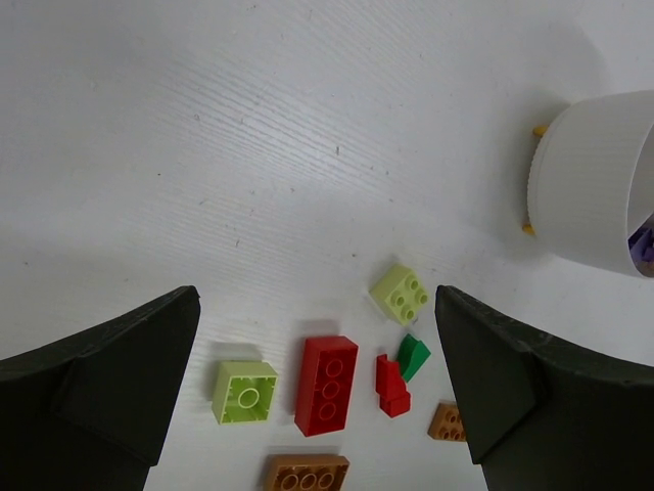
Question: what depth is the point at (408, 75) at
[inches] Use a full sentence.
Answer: From the viewpoint of this photo, the point at (408, 75) is 10.9 in away.

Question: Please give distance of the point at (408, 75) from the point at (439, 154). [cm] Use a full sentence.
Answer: Between the point at (408, 75) and the point at (439, 154), the distance is 6.4 cm.

